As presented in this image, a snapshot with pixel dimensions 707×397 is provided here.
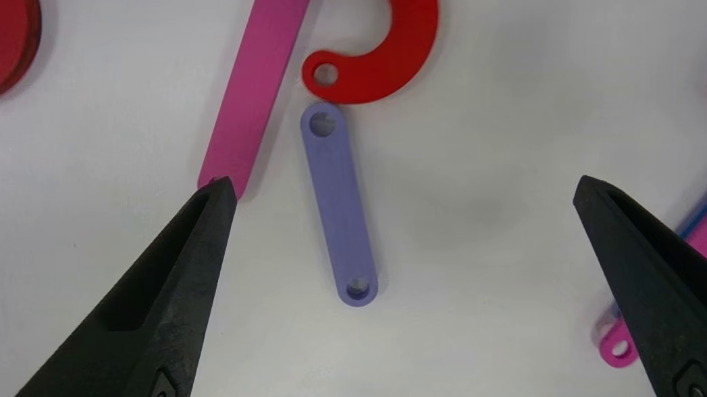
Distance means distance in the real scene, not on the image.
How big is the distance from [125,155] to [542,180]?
0.175 meters

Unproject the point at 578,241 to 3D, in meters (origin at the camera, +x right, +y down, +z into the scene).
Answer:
(0.104, 0.020, 0.195)

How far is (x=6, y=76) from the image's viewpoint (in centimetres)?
16.4

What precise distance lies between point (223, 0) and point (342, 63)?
0.167 feet

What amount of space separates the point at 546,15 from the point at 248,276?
167 mm

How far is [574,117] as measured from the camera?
7.27 inches

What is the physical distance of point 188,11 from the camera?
0.559ft

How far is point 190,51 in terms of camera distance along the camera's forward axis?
173 millimetres

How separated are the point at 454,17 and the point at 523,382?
0.172m

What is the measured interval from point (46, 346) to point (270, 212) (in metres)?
0.113

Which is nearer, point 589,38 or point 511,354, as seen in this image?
point 589,38

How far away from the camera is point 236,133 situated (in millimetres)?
174

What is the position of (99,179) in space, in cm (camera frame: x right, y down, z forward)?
(-10.2, -0.7, 17.9)

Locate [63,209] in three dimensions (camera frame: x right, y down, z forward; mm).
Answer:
(-117, 5, 181)

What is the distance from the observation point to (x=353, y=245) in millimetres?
186

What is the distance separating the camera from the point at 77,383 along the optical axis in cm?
6.8

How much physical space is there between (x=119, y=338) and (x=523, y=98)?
16.9cm

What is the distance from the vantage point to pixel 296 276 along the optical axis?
19.1 cm

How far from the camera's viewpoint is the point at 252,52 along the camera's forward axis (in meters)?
0.170

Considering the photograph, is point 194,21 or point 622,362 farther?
point 622,362

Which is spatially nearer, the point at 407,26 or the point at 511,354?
the point at 407,26
